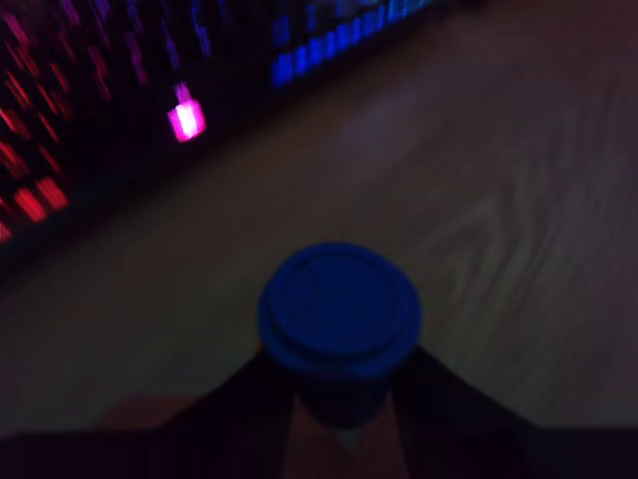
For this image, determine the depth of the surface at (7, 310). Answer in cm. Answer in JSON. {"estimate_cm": 17.7}
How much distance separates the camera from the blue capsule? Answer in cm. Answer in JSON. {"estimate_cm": 9.3}
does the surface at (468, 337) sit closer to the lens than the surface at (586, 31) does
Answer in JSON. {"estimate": true}
